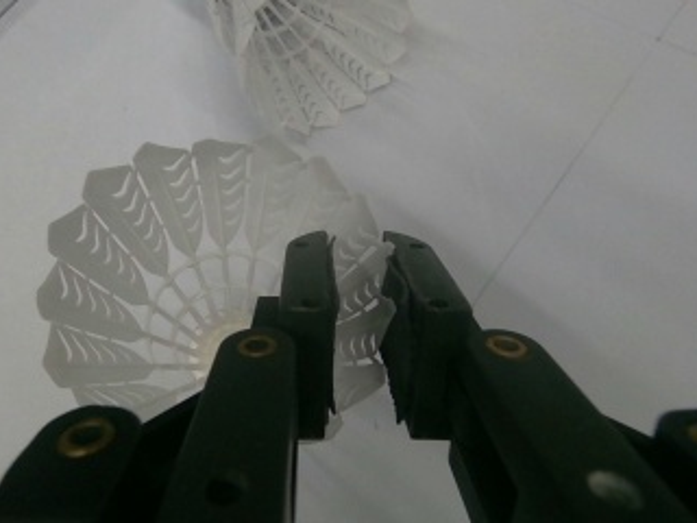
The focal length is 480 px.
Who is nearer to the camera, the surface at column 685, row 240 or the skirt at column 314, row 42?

The surface at column 685, row 240

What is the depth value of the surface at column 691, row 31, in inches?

About 6.8 in

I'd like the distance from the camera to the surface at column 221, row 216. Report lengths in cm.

About 14.2 cm

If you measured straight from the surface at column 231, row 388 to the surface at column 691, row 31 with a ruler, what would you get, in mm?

About 200 mm

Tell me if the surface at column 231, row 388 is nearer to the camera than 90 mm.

Yes

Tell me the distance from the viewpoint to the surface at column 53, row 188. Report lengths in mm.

About 180 mm

